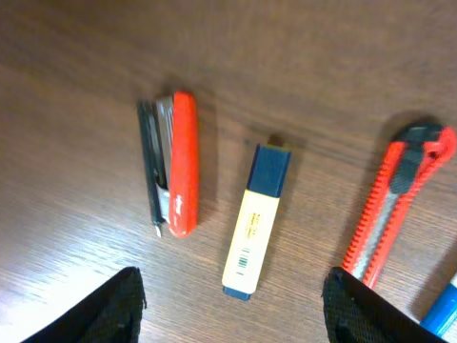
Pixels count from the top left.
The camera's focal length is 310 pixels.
Input: Quick one, camera's view: which side of the red utility knife at (168, 114) is farther from the gripper, left or right?
Output: left
Input: If the image were rotated 180 degrees in its own plane, which side of the red utility knife at (168, 114) would the yellow highlighter at (271, 156) be on, right or left?
Output: left
